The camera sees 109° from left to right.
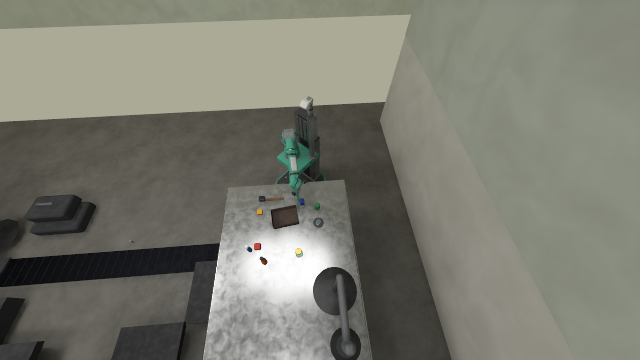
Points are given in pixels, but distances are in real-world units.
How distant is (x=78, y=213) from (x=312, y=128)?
3124mm

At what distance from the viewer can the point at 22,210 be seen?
2982mm

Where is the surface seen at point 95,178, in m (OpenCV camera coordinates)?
(-3.171, -0.021, 3.241)

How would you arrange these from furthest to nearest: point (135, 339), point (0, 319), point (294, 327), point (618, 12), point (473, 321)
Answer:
point (0, 319) → point (135, 339) → point (473, 321) → point (294, 327) → point (618, 12)

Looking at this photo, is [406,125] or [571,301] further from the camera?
[406,125]

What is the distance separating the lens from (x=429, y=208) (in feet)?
7.92

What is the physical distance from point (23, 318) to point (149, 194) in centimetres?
161.4

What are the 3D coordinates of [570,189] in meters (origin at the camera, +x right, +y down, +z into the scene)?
(1.187, 0.045, 1.087)

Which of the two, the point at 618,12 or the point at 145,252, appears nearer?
the point at 618,12

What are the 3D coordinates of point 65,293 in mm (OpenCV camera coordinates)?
(-2745, 1224, 2475)

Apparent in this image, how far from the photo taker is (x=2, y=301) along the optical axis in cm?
224.9

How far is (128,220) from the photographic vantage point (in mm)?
2913

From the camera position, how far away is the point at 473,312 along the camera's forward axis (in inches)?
72.19

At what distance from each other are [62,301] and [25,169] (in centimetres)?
227.8

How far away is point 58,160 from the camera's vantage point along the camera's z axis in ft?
11.17

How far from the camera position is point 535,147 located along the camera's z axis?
1.24 meters

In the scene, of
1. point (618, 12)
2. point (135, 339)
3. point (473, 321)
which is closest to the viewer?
point (618, 12)

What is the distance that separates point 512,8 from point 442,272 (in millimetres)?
2109

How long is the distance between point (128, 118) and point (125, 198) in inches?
64.16

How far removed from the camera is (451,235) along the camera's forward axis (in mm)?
2059

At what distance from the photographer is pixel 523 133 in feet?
4.28

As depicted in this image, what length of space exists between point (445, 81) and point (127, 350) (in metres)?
3.66
